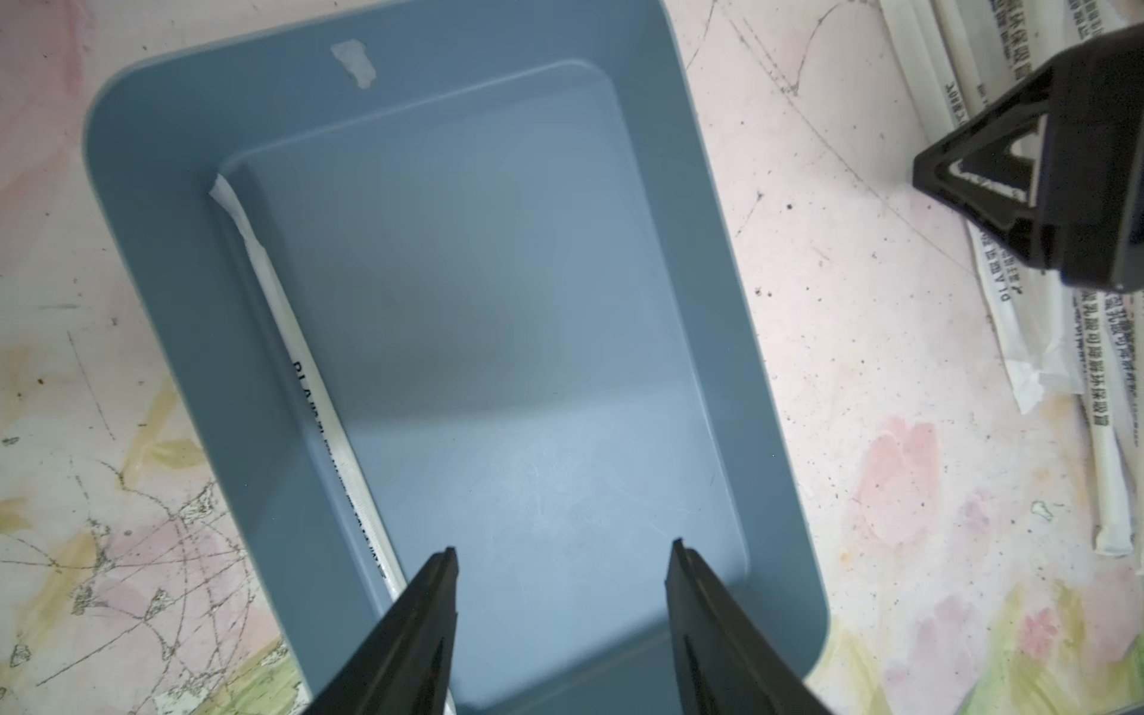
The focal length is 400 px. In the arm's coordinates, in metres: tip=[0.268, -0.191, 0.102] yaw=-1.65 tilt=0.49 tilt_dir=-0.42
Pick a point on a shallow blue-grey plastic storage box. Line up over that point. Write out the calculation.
Shallow blue-grey plastic storage box: pixel (482, 207)
Spot straight below the gripper: (534, 471)
Gap right in the picture: about -0.021 m
Gap up in the picture: about 0.106 m
Picture right, in the arm's axes = (cos(yaw), sin(yaw)) = (cos(-1.65), sin(-1.65)) = (-0.079, -0.997)
Picture up, in the arm's axes = (-sin(yaw), cos(yaw)) = (0.997, -0.079)
Move = gap right * picture right + gap up * picture up = -0.021 * (-0.079, -0.997) + 0.106 * (0.997, -0.079) = (0.107, 0.013) m
New position = tip + move = (0.268, -0.191) + (0.107, 0.013) = (0.375, -0.178) m
Length of the move = sqrt(0.107^2 + 0.013^2) = 0.108 m
Lined up already (within 0.02 m)? 0.108 >= 0.02, so no
